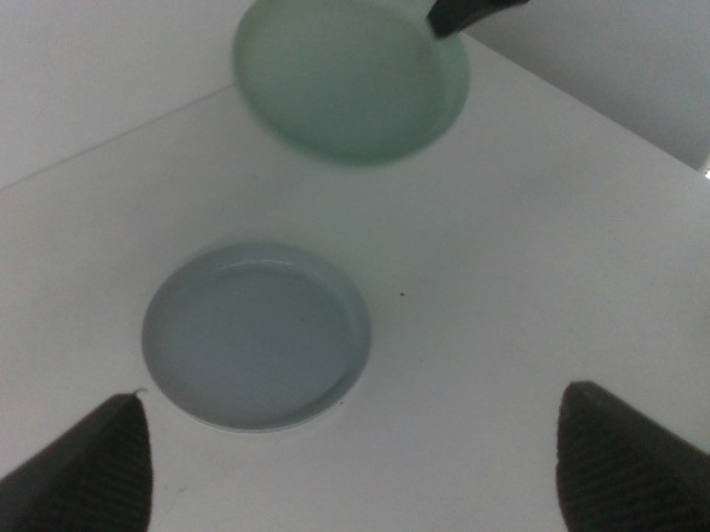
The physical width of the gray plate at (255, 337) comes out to 18.4 centimeters.
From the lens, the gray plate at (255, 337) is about 55.3 centimeters away.
